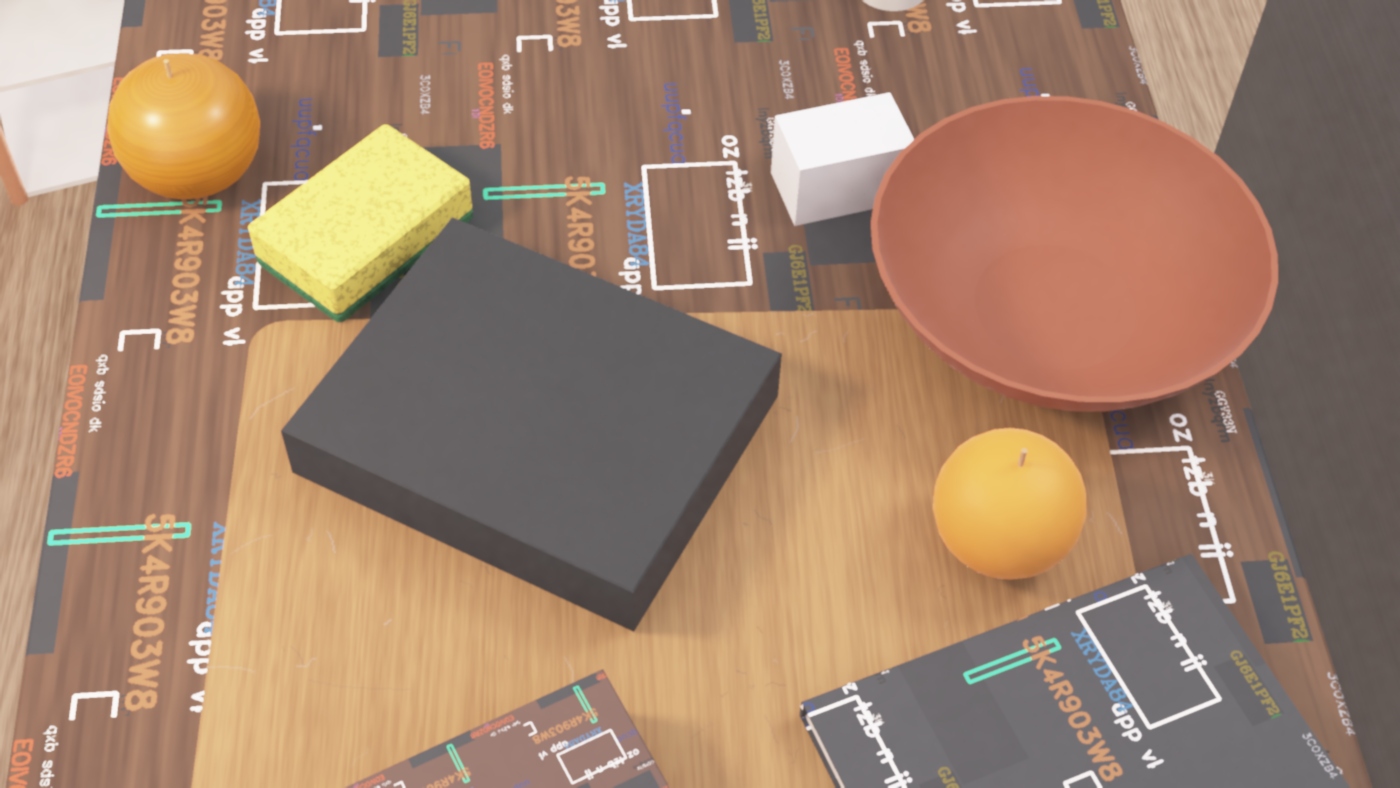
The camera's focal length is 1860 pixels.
Distance of the box @ (536, 419) relative to the bowl @ (1073, 252)? Use inches. A rough figure will do. Number only.
11
How far does the block @ (836, 156) sit from the sponge @ (360, 222)? Use inches. A rough figure will do. Number only.
9
Is it more than 20in from the camera to the box @ (536, 419)? Reply YES or NO.
YES
what is distance between the surface at (596, 555) and the surface at (656, 721)
Use inches. A rough figure will do. Number only.
3
Let me know the depth of the sponge @ (360, 222). Use inches. A rough figure will do. Number only.
35
In this picture, how far from the camera is the block @ (836, 156)? Use inches. A rough figure will do. Number only.
36
Give the depth of the bowl @ (1073, 252) relative to the camera. Use inches. A rough figure will do. Number only.
36
